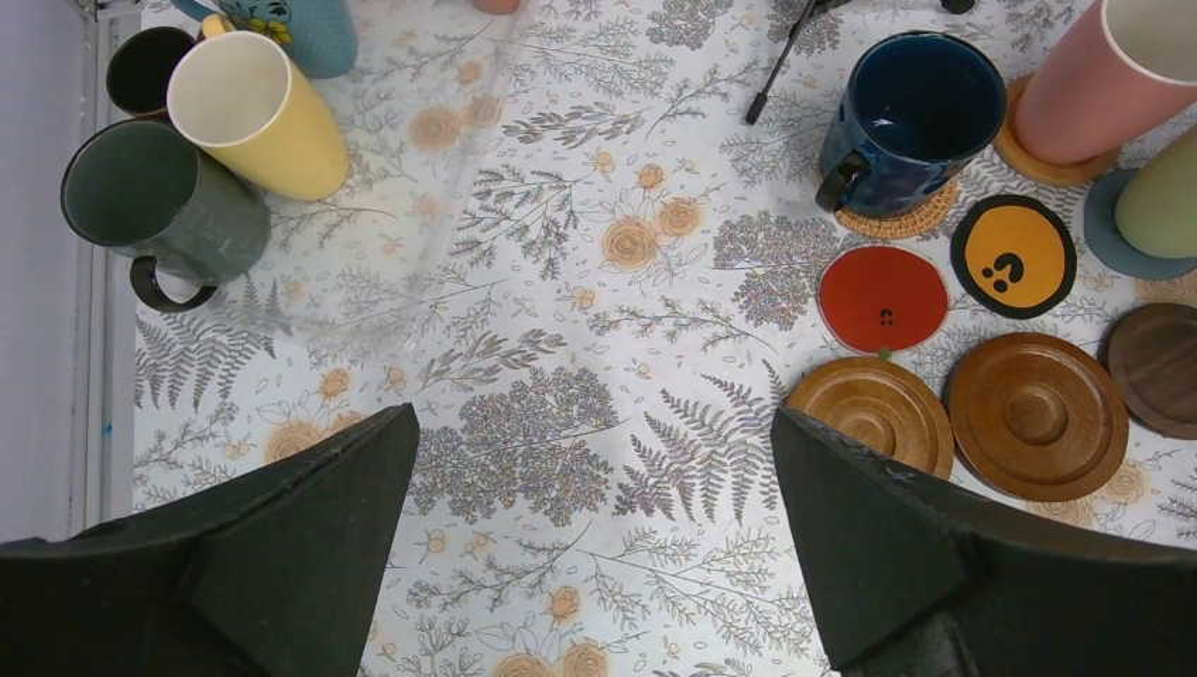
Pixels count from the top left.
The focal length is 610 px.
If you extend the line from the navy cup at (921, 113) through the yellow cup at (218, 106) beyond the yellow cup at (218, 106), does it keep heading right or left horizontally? Left.
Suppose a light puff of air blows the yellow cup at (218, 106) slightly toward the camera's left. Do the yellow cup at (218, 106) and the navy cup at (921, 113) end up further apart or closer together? Further apart.
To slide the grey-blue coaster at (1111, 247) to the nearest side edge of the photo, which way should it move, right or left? Right.
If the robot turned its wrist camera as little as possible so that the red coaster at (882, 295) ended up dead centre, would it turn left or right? Right.
